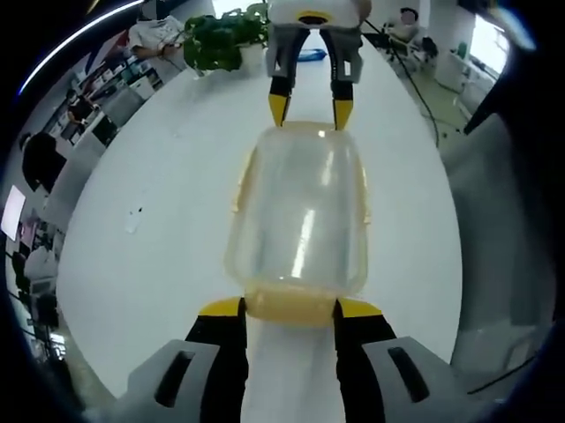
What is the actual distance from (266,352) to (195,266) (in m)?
0.15

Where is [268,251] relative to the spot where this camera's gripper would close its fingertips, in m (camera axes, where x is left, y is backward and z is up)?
(0.019, -0.076, 0.007)

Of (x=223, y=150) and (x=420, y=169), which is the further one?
(x=223, y=150)

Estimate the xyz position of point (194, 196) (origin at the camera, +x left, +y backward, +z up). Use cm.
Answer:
(16.0, -29.1, 2.6)

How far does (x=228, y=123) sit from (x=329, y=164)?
0.27 metres

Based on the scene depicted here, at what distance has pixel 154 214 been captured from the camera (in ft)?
0.94

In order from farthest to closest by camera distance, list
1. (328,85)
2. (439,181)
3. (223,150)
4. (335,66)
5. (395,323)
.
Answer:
(328,85) → (223,150) → (439,181) → (395,323) → (335,66)

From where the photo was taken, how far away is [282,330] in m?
0.19

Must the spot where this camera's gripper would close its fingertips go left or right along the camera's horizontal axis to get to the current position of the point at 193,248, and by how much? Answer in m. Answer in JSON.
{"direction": "left", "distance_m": 0.137}

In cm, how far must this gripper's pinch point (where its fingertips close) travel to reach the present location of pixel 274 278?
6.6

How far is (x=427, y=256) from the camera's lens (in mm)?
202

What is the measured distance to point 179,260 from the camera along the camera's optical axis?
241 mm

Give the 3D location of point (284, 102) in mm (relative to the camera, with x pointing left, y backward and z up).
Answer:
(4, -183, 121)

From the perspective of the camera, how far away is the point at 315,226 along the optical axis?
20.7cm

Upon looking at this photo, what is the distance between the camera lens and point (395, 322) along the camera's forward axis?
172 mm

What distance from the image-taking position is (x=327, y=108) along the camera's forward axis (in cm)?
36.1

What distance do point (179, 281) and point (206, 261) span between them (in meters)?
0.06

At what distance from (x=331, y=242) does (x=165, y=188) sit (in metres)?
0.32

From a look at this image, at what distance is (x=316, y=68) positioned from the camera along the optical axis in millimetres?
490

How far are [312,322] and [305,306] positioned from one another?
15 mm

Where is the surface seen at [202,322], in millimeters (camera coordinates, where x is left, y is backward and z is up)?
(42, -73, -55)

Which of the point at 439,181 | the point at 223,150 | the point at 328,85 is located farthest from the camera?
the point at 328,85

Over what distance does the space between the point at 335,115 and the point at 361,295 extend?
21.1 centimetres

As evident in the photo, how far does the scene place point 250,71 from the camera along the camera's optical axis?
490 millimetres

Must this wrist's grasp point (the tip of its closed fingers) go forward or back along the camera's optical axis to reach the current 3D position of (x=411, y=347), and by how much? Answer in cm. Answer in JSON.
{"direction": "back", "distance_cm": 7.9}

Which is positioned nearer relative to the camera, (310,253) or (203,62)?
(310,253)

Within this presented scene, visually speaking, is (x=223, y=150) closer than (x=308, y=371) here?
No
